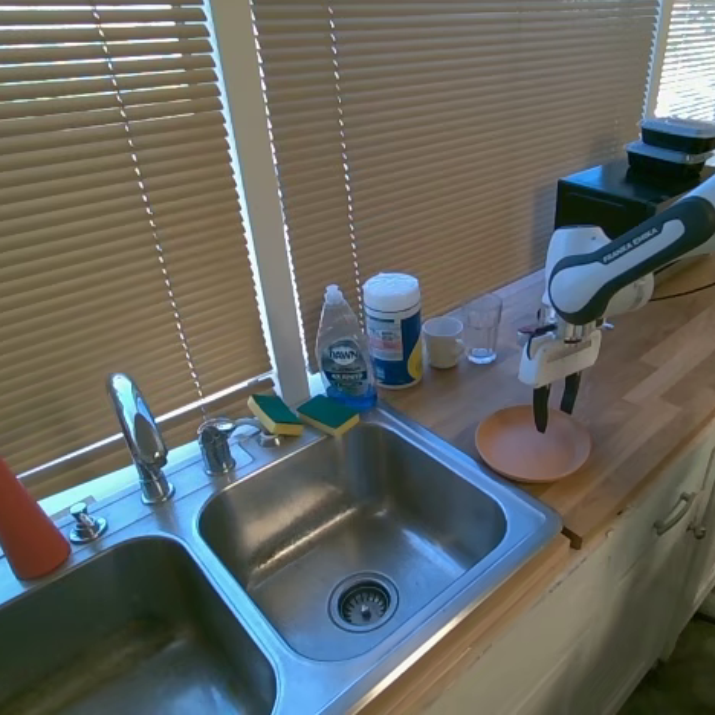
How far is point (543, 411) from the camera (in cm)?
103.5
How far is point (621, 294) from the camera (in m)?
0.869
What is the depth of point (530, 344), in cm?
96.4
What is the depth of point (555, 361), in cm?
100.3
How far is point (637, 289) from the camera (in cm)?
89.6
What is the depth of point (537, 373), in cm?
97.1
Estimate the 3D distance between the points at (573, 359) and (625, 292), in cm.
20.0
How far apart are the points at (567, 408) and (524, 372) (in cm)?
17.0
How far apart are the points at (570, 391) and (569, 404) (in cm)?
2.4
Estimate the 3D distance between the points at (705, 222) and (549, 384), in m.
0.380
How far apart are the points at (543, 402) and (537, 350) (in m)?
0.109
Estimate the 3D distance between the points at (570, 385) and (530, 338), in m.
0.178
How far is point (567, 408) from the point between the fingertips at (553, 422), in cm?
4.0
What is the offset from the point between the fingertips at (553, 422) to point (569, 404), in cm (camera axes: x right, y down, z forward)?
3.0, -3.1, 1.4
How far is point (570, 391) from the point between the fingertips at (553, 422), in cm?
6.2
